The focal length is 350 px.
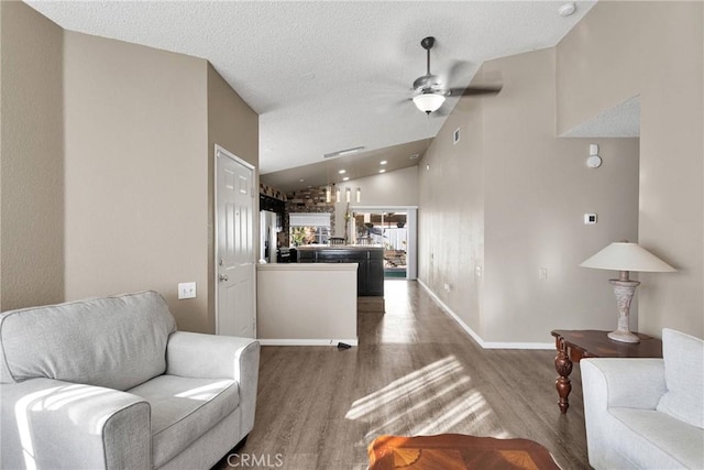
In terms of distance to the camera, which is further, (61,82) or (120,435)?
(61,82)

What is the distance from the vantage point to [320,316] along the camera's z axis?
4160 mm

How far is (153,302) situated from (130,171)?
1.06 m

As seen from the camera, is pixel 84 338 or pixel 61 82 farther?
pixel 61 82

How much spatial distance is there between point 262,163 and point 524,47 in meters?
4.70

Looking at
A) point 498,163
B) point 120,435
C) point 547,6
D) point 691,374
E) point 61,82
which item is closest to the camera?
point 120,435

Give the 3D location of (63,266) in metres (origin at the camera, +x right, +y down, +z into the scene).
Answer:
(-2.00, 0.22, 2.41)

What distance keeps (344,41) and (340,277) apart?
247 centimetres

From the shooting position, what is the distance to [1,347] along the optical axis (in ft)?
5.17

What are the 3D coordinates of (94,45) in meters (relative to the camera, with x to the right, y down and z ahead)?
(-1.85, -1.36, 2.50)

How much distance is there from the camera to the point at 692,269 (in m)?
2.09

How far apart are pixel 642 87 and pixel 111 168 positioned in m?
3.89

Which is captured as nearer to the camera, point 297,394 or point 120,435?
point 120,435

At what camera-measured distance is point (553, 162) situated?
12.6ft

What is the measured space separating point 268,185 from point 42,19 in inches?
249

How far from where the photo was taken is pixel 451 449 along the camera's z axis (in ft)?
4.80

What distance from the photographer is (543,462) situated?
1.37 meters

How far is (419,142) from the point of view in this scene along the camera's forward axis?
738 centimetres

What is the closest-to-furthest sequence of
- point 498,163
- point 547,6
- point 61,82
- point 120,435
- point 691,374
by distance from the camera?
point 120,435, point 691,374, point 61,82, point 547,6, point 498,163

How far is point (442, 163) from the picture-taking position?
6.27 meters

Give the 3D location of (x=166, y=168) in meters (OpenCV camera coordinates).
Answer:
(-1.45, -0.52, 2.72)

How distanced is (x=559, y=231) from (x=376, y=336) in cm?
247

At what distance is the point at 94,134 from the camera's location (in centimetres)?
250
